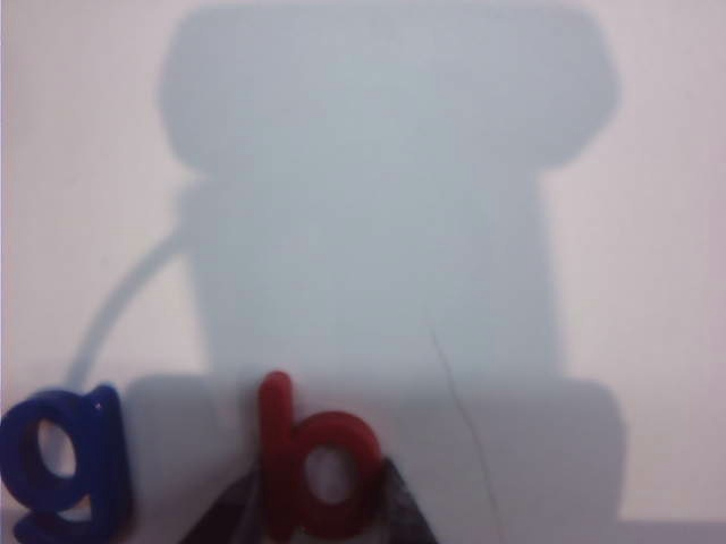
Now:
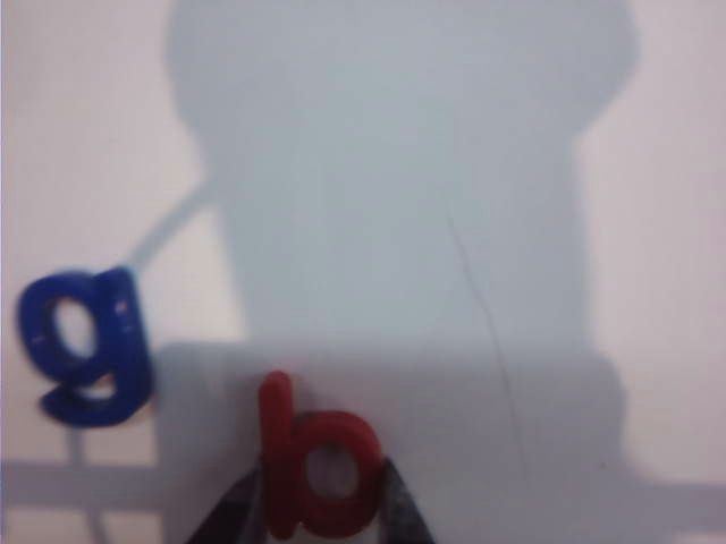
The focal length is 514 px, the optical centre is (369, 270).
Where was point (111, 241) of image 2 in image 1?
[93, 361]
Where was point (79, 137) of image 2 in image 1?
[61, 259]
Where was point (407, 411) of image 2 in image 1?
hidden
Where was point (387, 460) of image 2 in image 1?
on the gripper
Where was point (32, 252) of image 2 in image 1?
[13, 371]
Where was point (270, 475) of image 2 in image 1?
on the gripper
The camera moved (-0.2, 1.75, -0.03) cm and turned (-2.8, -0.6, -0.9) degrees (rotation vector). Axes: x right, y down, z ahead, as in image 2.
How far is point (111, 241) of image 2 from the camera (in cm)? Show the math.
In image 1: (93, 361)
Lens distortion: small
Corrected for the turn = (93, 361) rotated by (2.8, 0.6, 0.9) degrees = (101, 331)
Parallax in y = 331 - 241 = 90 px
Pixels from centre = 331 - 270 = 61 px
Depth = (focal length * move down - pixels from centre * move ahead) / parallax = (514 * 1.75 - 61 * (-0.03)) / 90 = (899.5 - (-1.83)) / 90 = 901.33 / 90 = 10.0 cm
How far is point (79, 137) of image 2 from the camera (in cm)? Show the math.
In image 1: (61, 259)
Lens distortion: small
Corrected for the turn = (61, 259) rotated by (2.8, 0.6, 0.9) degrees = (68, 229)
Parallax in y = 229 - 137 = 92 px
Pixels from centre = 229 - 270 = -41 px
Depth = (focal length * move down - pixels from centre * move ahead) / parallax = (514 * 1.75 - (-41) * (-0.03)) / 92 = (899.5 - 1.23) / 92 = 898.27 / 92 = 9.8 cm
